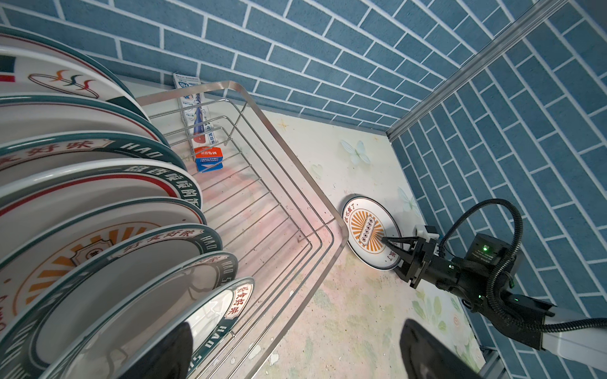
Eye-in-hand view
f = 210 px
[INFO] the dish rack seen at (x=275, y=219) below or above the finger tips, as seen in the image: above
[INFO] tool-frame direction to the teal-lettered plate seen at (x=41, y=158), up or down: up
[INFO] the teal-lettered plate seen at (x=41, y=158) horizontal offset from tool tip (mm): left 166
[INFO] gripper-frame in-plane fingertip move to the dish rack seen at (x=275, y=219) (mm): left 36, down 122
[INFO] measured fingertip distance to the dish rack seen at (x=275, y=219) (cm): 33
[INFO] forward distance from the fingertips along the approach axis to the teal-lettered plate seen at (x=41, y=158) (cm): 8
